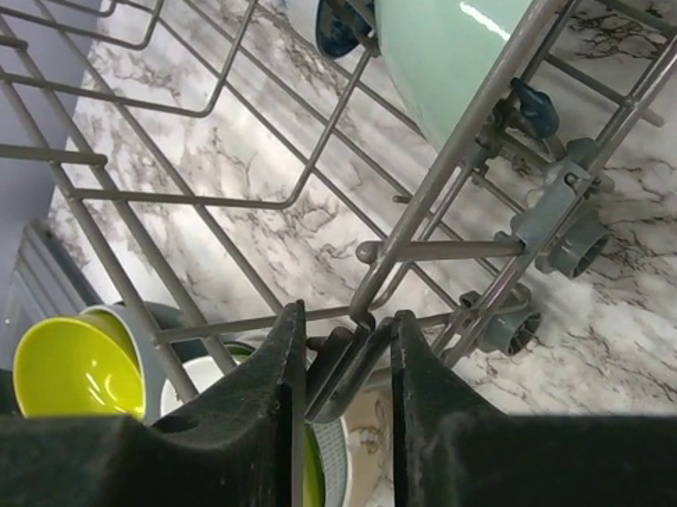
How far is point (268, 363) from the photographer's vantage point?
0.10 m

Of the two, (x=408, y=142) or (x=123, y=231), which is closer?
(x=408, y=142)

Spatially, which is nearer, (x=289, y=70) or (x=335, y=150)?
(x=335, y=150)

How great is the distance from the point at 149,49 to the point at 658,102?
1.419 feet

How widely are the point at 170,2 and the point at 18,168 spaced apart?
303mm

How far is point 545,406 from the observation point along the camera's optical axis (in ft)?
0.84

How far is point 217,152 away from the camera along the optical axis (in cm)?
43.2

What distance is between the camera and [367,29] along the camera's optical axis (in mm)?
207

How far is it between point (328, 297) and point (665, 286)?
0.643 ft

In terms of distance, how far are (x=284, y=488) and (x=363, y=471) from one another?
182 mm

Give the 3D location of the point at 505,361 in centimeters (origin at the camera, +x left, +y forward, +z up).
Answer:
(-8.4, 26.9, -5.5)

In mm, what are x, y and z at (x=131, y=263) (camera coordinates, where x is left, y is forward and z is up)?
(192, 523, -9)

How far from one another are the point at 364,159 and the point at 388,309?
91 mm

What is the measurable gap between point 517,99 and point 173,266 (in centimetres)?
38.1

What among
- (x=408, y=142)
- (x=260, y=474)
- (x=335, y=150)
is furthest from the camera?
(x=335, y=150)

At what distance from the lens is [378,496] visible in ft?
1.06

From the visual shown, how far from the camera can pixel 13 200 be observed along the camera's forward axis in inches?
26.18

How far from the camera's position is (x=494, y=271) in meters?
0.26

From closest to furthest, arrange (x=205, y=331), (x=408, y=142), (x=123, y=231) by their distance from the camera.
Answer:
1. (x=205, y=331)
2. (x=408, y=142)
3. (x=123, y=231)

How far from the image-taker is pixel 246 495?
7.0cm

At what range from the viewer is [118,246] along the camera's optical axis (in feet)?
1.77

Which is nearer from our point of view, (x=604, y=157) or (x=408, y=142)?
(x=604, y=157)

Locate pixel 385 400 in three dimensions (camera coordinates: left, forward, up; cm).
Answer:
(-2.7, 30.3, -8.2)
